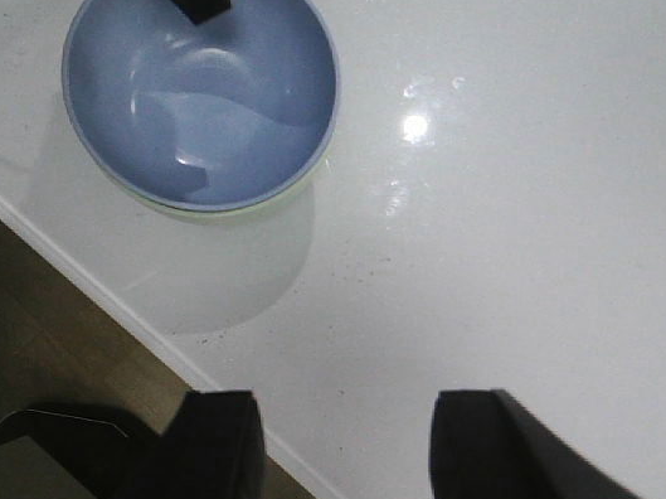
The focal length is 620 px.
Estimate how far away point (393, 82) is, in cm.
40.7
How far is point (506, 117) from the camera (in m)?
0.40
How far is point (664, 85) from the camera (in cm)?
41.5
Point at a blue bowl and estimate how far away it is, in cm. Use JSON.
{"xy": [208, 116], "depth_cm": 37.4}
